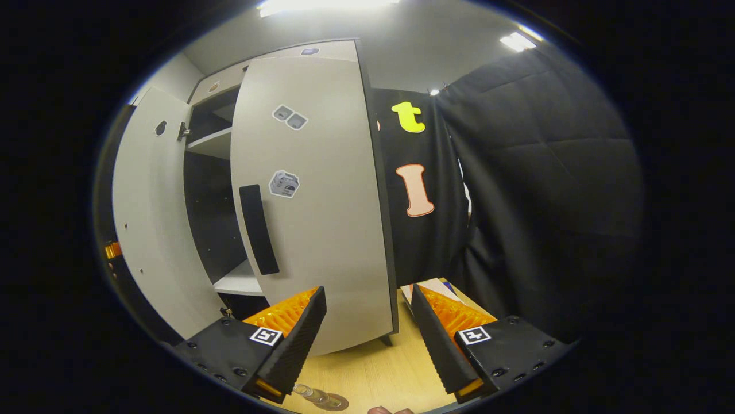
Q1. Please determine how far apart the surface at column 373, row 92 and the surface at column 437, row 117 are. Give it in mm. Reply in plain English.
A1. From the surface at column 373, row 92 to the surface at column 437, row 117 it is 473 millimetres.

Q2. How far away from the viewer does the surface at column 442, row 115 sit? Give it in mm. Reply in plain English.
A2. Measured from the camera, the surface at column 442, row 115 is 1021 millimetres away.

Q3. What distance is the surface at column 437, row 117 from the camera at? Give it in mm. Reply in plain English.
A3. The z-distance from the camera to the surface at column 437, row 117 is 1045 millimetres.

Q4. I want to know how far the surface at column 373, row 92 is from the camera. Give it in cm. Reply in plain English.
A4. The surface at column 373, row 92 lies at roughly 96.2 centimetres from the camera.

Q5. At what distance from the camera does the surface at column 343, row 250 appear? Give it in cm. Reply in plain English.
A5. The estimated depth of the surface at column 343, row 250 from the camera is 32.9 centimetres.

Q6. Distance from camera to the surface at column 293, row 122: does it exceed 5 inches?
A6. yes

